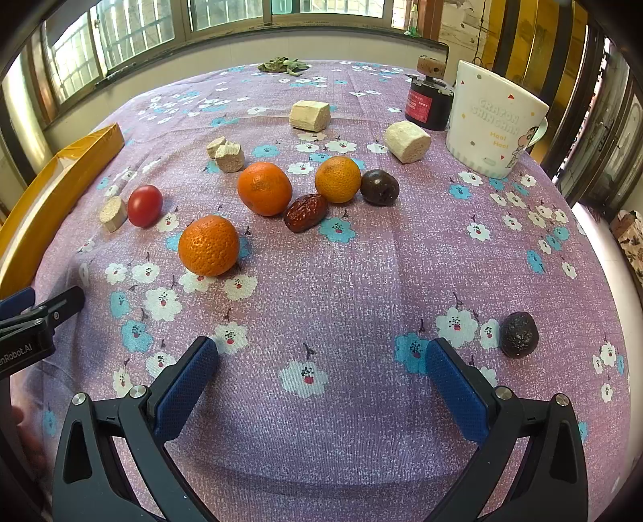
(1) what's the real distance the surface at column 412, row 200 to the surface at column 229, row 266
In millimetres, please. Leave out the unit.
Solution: 134
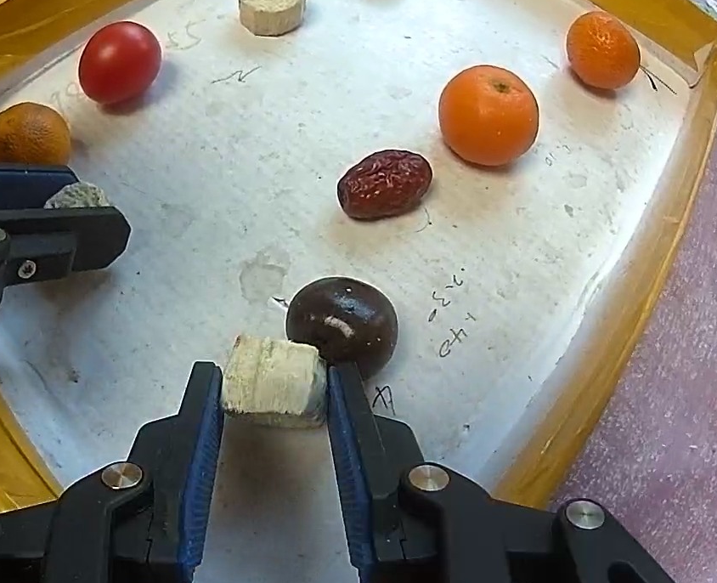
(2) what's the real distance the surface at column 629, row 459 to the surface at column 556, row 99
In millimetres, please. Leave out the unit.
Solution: 143
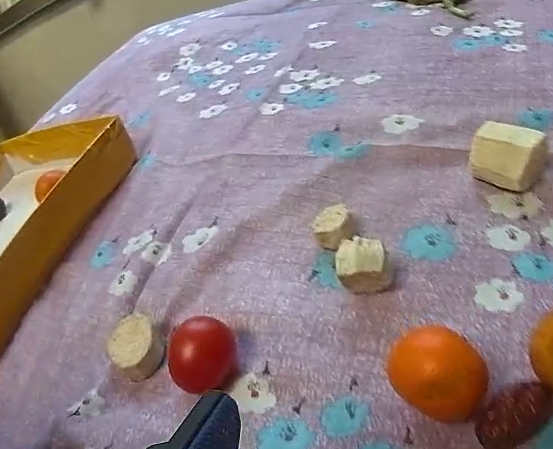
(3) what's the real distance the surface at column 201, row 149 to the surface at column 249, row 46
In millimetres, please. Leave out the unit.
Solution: 214
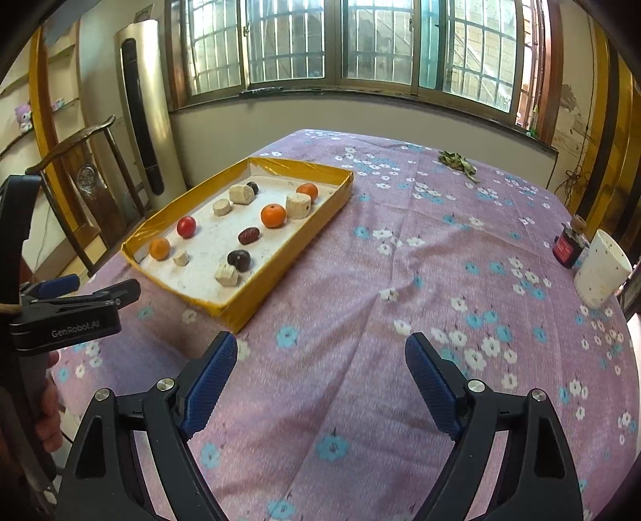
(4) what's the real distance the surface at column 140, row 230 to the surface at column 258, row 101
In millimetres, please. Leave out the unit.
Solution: 1433
